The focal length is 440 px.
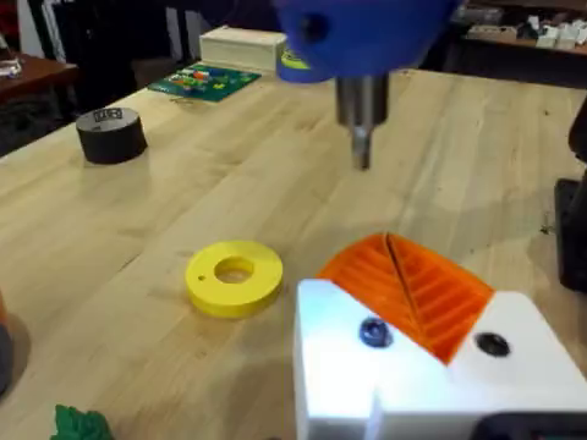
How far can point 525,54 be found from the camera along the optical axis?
1.76m

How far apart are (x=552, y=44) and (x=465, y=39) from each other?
305 mm

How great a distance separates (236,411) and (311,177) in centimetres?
33.2

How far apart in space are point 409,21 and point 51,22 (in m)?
3.02

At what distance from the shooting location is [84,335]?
36.3 cm

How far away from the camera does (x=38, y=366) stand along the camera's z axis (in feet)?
1.11

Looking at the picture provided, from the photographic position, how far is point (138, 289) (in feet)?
1.34

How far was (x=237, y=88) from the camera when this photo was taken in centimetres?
84.5

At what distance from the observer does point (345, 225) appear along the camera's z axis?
1.611ft

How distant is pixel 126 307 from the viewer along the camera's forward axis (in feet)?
1.28

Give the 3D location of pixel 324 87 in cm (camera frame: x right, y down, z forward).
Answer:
(5.9, -25.4, 85.7)

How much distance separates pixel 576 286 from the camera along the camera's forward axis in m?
0.41

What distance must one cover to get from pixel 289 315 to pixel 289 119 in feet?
1.40

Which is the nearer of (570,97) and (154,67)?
(570,97)

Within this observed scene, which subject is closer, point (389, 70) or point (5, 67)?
point (389, 70)

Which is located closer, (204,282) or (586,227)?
(204,282)

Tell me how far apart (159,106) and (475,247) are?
0.57 m

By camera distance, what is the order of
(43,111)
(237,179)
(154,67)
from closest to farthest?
(237,179) → (154,67) → (43,111)

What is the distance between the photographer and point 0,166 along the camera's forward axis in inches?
23.47

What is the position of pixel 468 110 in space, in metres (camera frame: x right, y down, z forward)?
(0.292, -0.183, 0.757)

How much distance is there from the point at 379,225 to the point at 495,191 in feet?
0.55

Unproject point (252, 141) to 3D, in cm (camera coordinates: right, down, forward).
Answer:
(-6.2, -11.8, 66.5)

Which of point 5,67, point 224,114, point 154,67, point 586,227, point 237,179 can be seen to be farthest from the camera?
point 154,67
